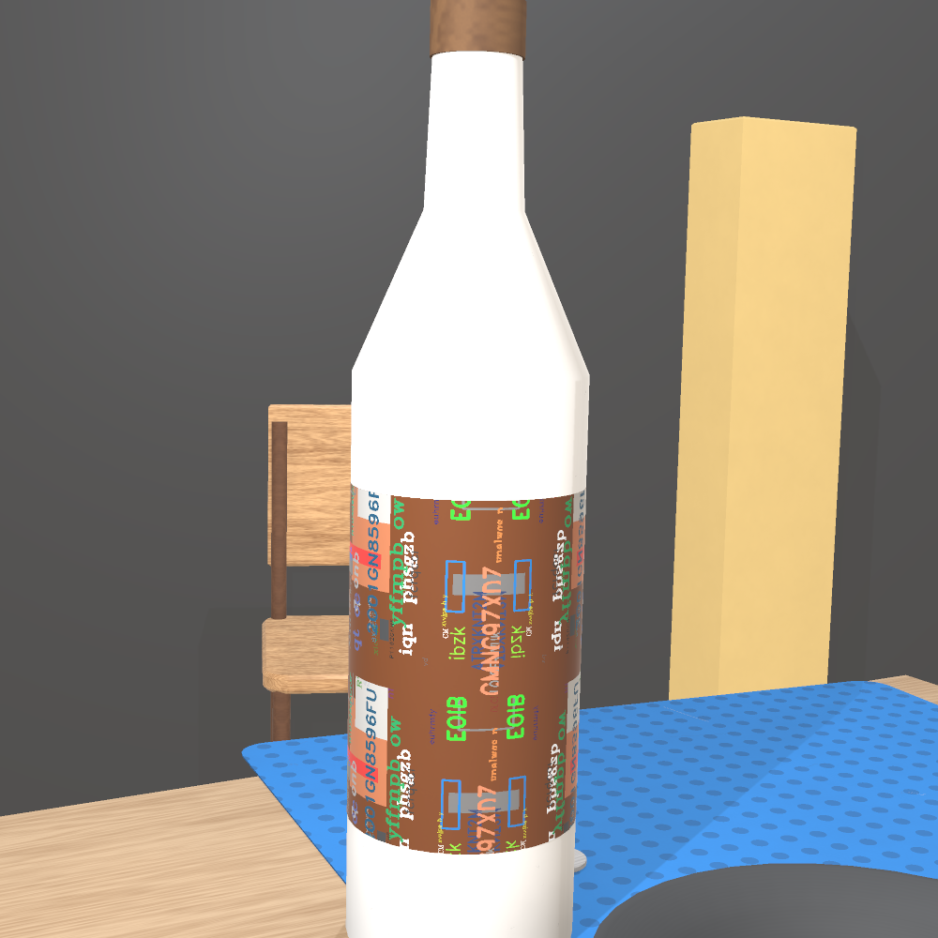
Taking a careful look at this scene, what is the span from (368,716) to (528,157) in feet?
8.01

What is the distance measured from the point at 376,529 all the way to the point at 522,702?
0.07 m

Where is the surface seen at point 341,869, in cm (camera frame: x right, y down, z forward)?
(-4.7, 14.7, 53.8)

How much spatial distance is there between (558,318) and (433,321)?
4.1 cm

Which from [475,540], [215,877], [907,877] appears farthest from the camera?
[215,877]

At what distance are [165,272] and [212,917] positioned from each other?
7.696 ft

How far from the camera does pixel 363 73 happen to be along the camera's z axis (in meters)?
2.74

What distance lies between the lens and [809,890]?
489mm

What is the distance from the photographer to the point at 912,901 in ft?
1.58

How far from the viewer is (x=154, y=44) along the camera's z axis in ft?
8.79

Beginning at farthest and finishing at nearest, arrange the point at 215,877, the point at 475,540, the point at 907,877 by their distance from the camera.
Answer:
the point at 215,877
the point at 907,877
the point at 475,540

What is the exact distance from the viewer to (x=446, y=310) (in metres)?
0.44

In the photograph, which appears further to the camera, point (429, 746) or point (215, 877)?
point (215, 877)

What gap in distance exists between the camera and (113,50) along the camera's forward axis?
2670 mm

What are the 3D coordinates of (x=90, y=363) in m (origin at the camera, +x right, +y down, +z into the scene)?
(-0.706, -0.197, 2.735)

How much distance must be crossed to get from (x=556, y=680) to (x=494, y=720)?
2.5 cm

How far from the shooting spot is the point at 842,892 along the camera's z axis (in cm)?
48.8

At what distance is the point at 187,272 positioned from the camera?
8.986 feet

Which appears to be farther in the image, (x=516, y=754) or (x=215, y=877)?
(x=215, y=877)

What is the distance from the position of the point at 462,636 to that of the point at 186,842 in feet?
0.61

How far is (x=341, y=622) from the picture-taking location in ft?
8.71

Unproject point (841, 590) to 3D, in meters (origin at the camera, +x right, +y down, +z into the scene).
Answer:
(0.764, 0.249, 3.005)
